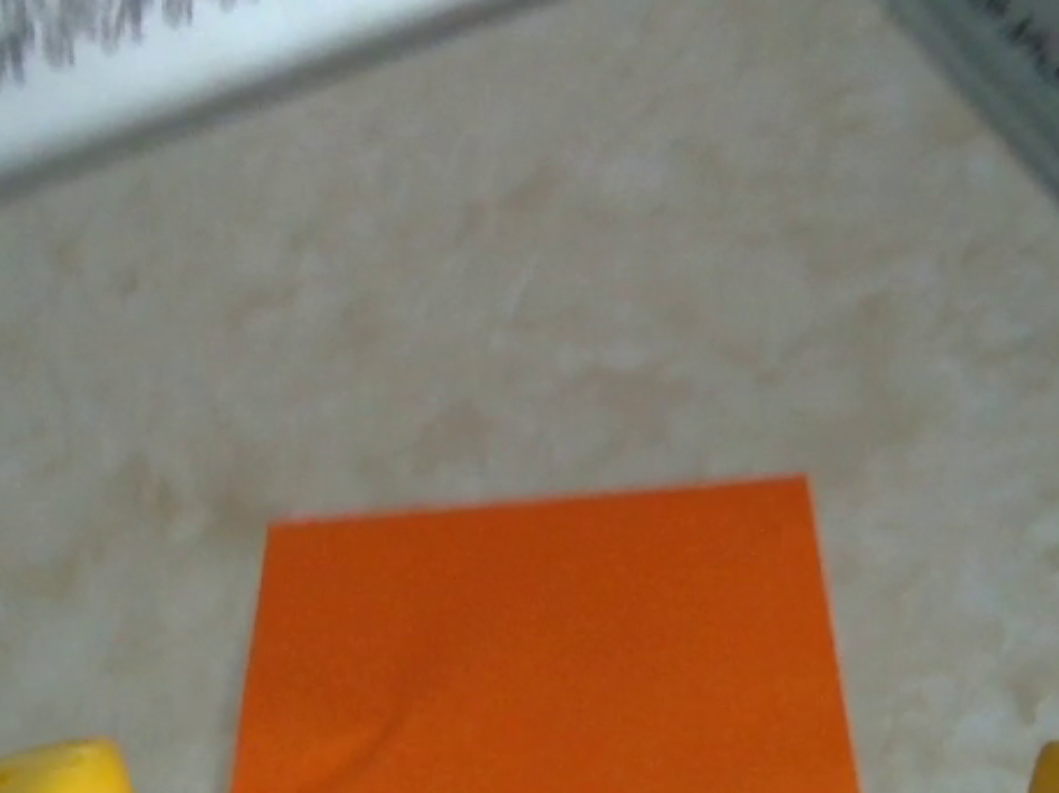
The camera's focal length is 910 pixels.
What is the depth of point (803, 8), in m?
0.434
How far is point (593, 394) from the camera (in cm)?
34.5
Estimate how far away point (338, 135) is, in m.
0.434
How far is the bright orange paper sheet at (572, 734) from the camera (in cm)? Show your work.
Real size ≈ 19.5 cm
Edges: (241, 734), (847, 734)
Size in the image = 847 - 241 = 606 px
Distance = focal length × real size / size in the image = 910 × 19.5 / 606 = 29.3 cm
